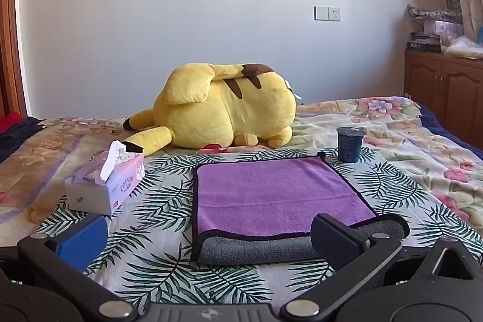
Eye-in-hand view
Since the tissue box at pixel x=91, y=194 won't move, the yellow plush toy at pixel x=207, y=104 must go to the left in the image to meet it.
The side of the image the dark blue plastic cup at pixel x=351, y=137 must move toward to reach the tissue box at pixel x=91, y=194 is the left.
Measured against the palm-leaf print cloth at pixel x=143, y=263, the dark blue plastic cup at pixel x=351, y=137 falls to the right in the image.
Camera depth of the dark blue plastic cup at pixel x=351, y=137 relative to the palm-leaf print cloth at pixel x=143, y=263: farther.
For the yellow plush toy at pixel x=207, y=104 versus the tissue box at pixel x=91, y=194 in the camera frame, the vertical direction is up.
